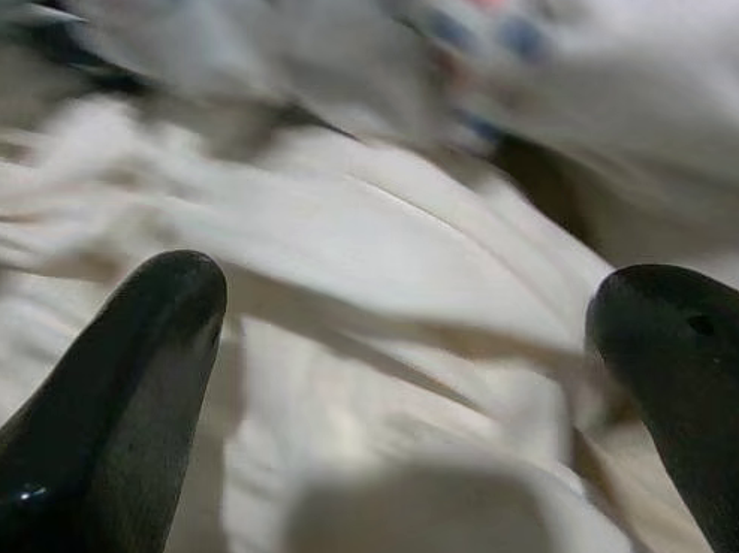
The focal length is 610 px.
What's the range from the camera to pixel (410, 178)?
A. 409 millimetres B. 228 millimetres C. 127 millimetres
C
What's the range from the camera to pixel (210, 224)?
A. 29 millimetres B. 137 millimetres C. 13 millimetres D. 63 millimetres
B
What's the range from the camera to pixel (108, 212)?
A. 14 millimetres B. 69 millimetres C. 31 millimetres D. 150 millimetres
D
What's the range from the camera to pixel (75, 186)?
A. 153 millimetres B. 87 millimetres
A
